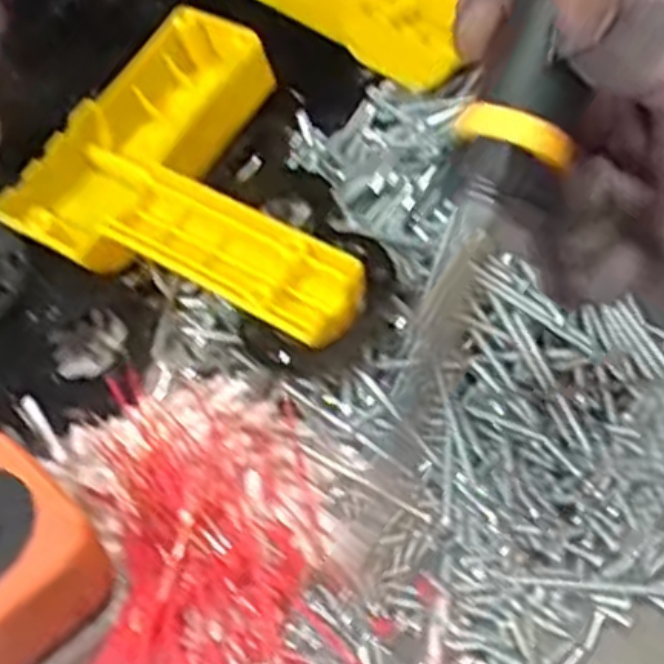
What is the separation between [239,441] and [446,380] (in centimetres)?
7.7

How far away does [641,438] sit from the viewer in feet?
1.16

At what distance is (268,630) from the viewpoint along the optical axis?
31.3 cm

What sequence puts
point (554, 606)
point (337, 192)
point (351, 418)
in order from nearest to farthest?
point (554, 606) → point (351, 418) → point (337, 192)

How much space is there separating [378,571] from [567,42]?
0.19m

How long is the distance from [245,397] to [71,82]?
0.20 metres

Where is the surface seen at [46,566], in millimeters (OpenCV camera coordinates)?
(-79, 65, 287)

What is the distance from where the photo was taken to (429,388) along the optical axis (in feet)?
1.19

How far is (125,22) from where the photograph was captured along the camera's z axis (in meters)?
0.48

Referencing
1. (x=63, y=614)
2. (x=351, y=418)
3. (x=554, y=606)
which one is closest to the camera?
(x=63, y=614)

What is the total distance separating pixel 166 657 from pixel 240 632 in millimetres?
24

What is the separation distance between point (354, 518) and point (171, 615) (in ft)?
0.22

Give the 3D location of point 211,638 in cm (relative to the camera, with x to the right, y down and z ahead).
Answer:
(-3.6, 9.3, 30.9)

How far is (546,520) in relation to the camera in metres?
0.34

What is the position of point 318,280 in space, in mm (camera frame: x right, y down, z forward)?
(-4, -18, 350)

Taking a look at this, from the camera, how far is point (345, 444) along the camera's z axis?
354 millimetres

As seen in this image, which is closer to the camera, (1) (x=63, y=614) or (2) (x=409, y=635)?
(1) (x=63, y=614)

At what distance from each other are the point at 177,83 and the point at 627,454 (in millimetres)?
238

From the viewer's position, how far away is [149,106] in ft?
1.40

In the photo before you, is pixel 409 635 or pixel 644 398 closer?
pixel 409 635

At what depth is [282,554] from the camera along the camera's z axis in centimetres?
32.8

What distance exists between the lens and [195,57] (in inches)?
16.99

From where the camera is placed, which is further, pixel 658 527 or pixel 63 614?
pixel 658 527
